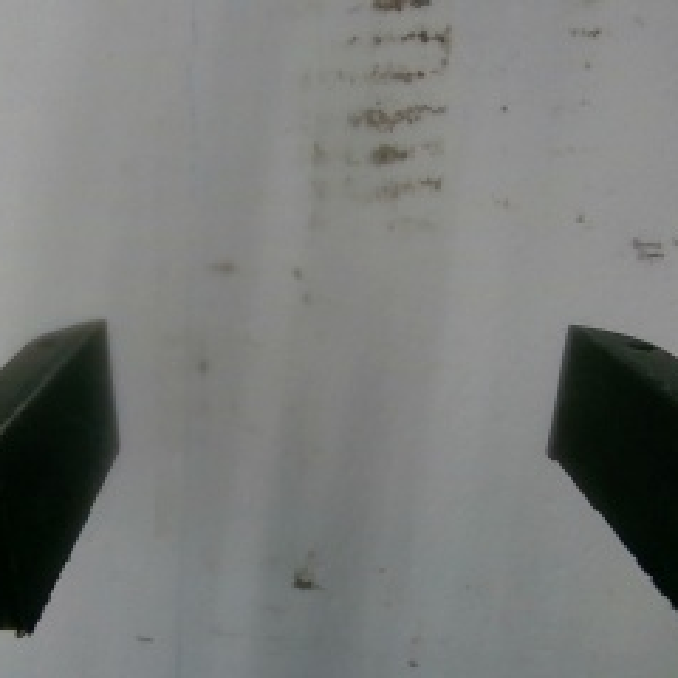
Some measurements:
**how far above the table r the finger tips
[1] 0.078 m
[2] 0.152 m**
1

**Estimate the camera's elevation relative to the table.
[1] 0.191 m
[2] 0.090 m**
1

